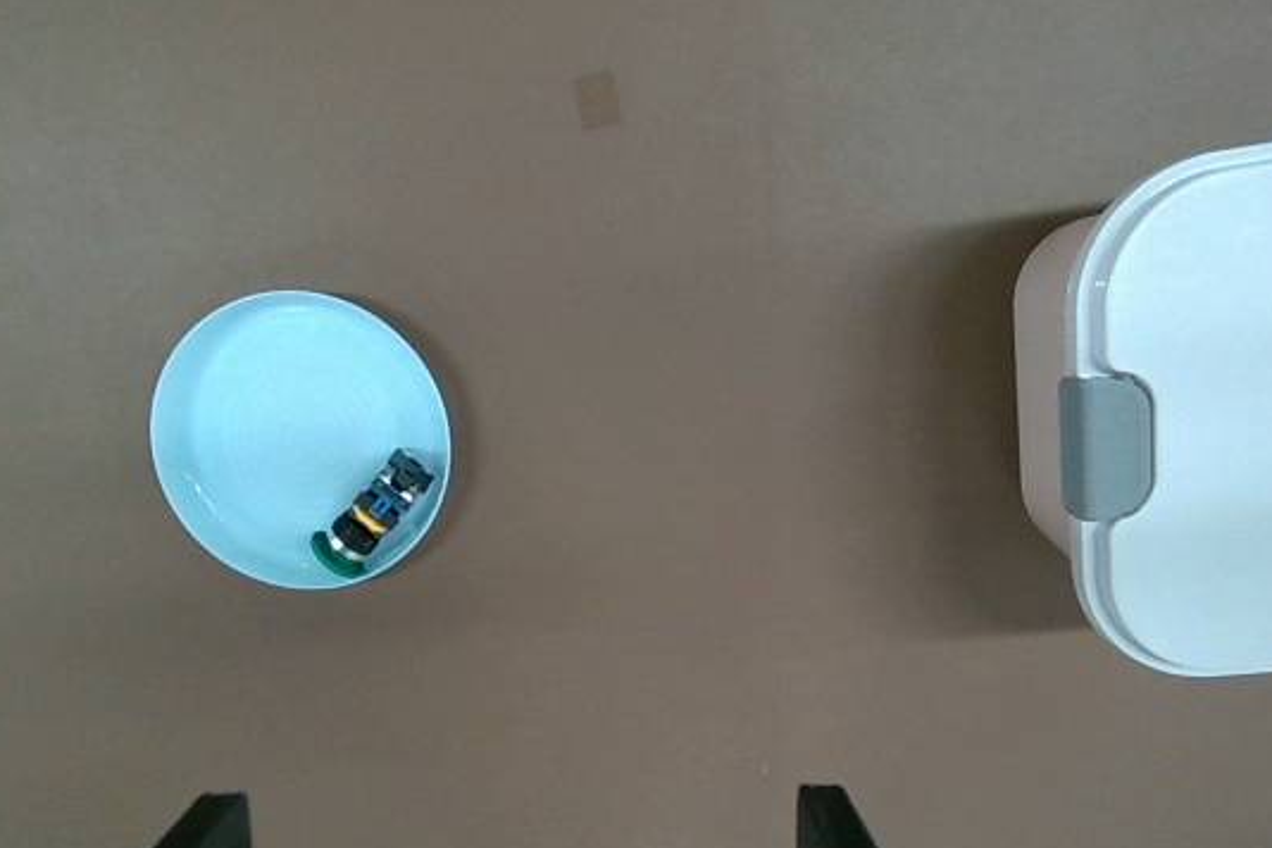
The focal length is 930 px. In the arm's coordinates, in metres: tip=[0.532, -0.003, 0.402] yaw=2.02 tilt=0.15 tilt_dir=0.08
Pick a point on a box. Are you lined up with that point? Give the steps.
Box: pixel (1223, 401)
Spot straight below the gripper: (607, 407)
Offset right in the image ~ 0.267 m
Offset up in the image ~ 0.029 m
Image right, in the arm's axes = (cos(yaw), sin(yaw)) = (cos(2.02), sin(2.02)) = (-0.434, 0.901)
Image up, in the arm's axes = (-sin(yaw), cos(yaw)) = (-0.901, -0.434)
Move = offset right * image right + offset up * image up = 0.267 * (-0.434, 0.901) + 0.029 * (-0.901, -0.434) = (-0.142, 0.228) m
Goal = tip + move = (0.532, -0.003) + (-0.142, 0.228) = (0.390, 0.225) m
Length of the move = sqrt((-0.142)**2 + 0.228**2) = 0.269 m
Lined up (within 0.02 m)? 0.269 >= 0.02, so no
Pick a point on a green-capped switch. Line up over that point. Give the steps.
Green-capped switch: pixel (382, 515)
Spot straight below the gripper: (607, 407)
Offset right in the image ~ -0.132 m
Offset up in the image ~ -0.057 m
Image right, in the arm's axes = (cos(yaw), sin(yaw)) = (cos(2.02), sin(2.02)) = (-0.434, 0.901)
Image up, in the arm's axes = (-sin(yaw), cos(yaw)) = (-0.901, -0.434)
Move = offset right * image right + offset up * image up = -0.132 * (-0.434, 0.901) + (-0.057) * (-0.901, -0.434) = (0.109, -0.094) m
Goal = tip + move = (0.532, -0.003) + (0.109, -0.094) = (0.641, -0.097) m
Length of the move = sqrt(0.109**2 + (-0.094)**2) = 0.144 m
Lined up already (within 0.02 m)? 0.144 >= 0.02, so no
